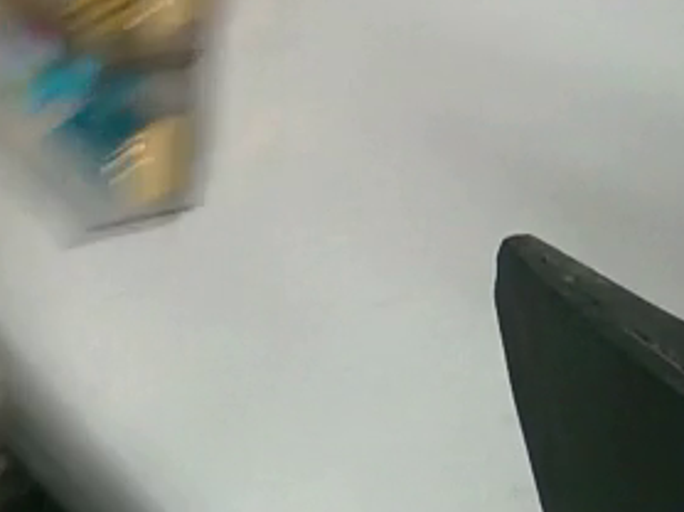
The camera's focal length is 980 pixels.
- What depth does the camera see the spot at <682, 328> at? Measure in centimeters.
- 10.9 centimeters.
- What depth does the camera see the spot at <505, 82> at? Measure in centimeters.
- 33.4 centimeters.
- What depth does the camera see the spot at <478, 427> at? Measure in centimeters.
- 38.0 centimeters.
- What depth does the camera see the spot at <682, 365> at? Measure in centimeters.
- 9.8 centimeters.
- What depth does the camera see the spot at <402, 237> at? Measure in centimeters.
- 38.6 centimeters.
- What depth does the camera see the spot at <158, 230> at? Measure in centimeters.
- 51.3 centimeters.
